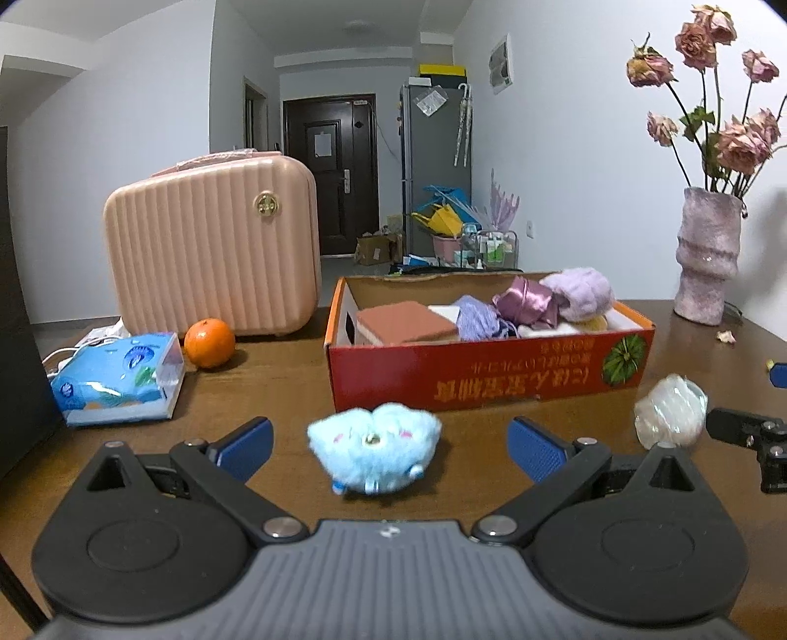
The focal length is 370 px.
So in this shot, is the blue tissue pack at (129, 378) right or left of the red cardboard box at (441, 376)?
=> left
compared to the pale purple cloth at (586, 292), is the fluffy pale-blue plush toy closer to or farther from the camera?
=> closer
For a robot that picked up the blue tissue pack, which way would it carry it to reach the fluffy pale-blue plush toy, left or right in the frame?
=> right
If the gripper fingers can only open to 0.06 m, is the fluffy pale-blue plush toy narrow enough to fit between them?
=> nope
